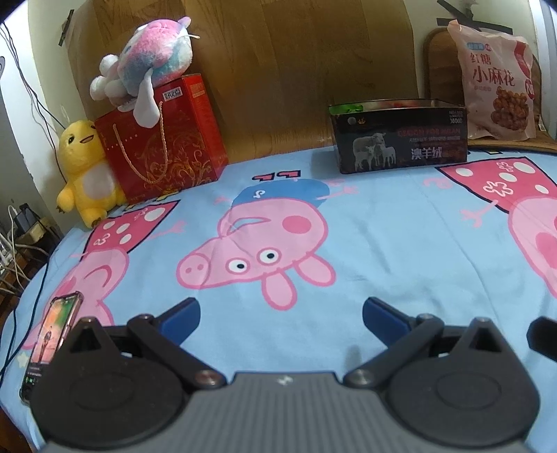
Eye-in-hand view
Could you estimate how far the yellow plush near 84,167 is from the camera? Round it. Approx. 37cm.
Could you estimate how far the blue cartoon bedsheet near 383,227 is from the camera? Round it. Approx. 23cm.
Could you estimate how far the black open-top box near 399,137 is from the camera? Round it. Approx. 30cm.
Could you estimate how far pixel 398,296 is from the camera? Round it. Approx. 17cm.
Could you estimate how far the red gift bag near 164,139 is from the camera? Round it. Approx. 38cm.
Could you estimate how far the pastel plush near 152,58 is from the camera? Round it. Approx. 28cm.
